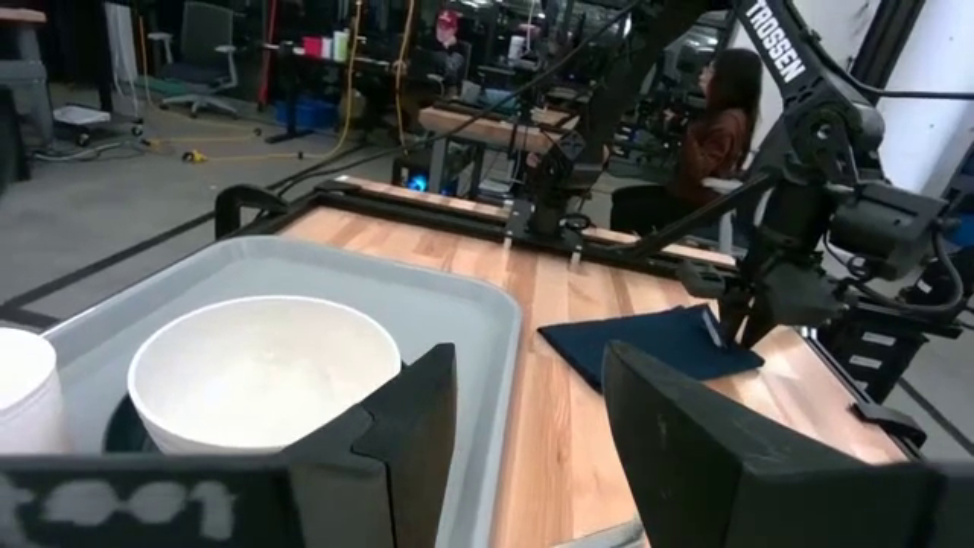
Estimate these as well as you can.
Please report the left/right offset of the white bowl at column 254, row 367 from the gripper. [cm] Round it.
=> 18 centimeters left
Operator here: in the gripper camera, should I jog up or down to aim at the white bowl at column 254, row 367?
=> down
How far in front of the tool tip does the white bowl at column 254, row 367 sit along the gripper's axis, ignoring sideways offset (cm)? Round it.
=> approximately 21 centimeters
